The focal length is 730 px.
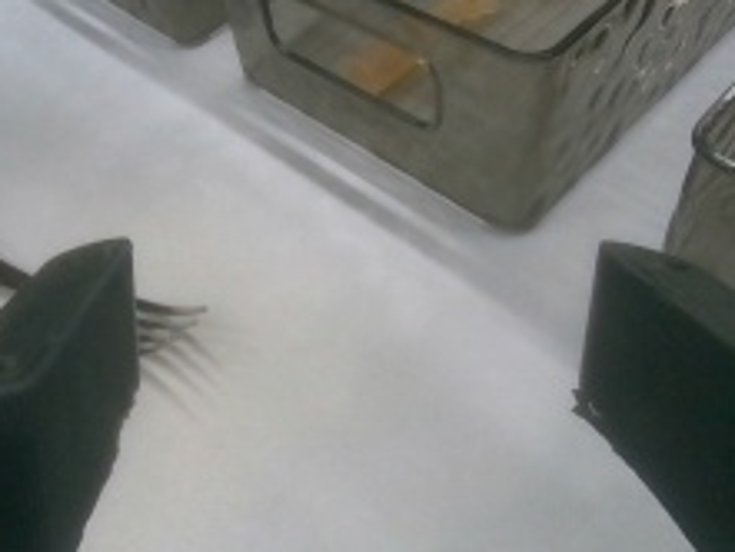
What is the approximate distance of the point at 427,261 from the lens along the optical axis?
0.825 ft

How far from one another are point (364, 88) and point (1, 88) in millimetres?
186

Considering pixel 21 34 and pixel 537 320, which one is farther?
pixel 21 34

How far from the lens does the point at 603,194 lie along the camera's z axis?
0.861ft

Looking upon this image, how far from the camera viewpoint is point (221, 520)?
0.668 feet

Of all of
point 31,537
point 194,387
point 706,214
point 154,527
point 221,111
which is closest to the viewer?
point 31,537

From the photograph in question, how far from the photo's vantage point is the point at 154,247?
0.264 meters

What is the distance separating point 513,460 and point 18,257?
19.2 centimetres

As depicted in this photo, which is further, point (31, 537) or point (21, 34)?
point (21, 34)

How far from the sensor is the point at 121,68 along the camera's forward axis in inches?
13.02

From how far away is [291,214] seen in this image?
0.881 ft

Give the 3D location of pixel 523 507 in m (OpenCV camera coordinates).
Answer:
(0.041, 0.061, 0.201)

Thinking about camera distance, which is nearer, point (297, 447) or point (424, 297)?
point (297, 447)

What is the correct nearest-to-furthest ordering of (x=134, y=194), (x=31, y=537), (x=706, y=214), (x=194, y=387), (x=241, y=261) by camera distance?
1. (x=31, y=537)
2. (x=706, y=214)
3. (x=194, y=387)
4. (x=241, y=261)
5. (x=134, y=194)

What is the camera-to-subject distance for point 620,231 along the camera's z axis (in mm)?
253

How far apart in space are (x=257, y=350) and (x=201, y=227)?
60 millimetres

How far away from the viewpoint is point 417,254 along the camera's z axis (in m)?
0.253

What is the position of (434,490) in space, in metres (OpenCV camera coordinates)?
(0.018, 0.059, 0.205)

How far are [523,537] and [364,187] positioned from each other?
134mm

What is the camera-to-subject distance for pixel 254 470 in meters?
0.212

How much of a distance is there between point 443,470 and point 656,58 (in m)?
0.159

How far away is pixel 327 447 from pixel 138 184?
0.138 meters

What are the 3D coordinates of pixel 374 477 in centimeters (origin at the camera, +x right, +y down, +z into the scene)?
(0.1, 5.7, 20.8)
